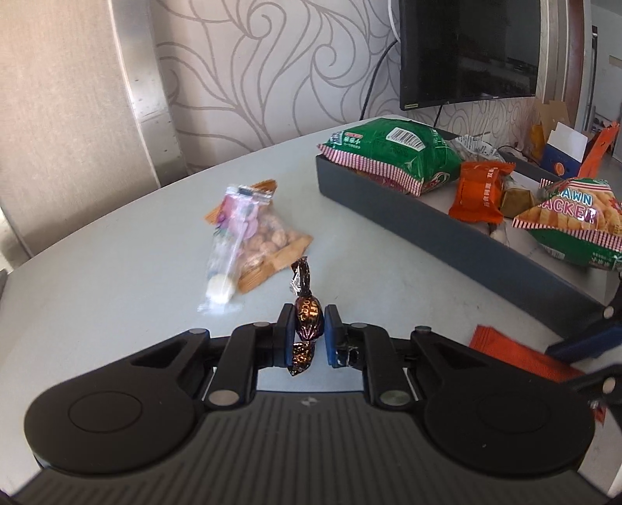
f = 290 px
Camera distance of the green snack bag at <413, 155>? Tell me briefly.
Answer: About 204 mm from the camera.
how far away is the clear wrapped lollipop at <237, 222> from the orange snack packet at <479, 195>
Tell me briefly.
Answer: About 196 mm, straight-line.
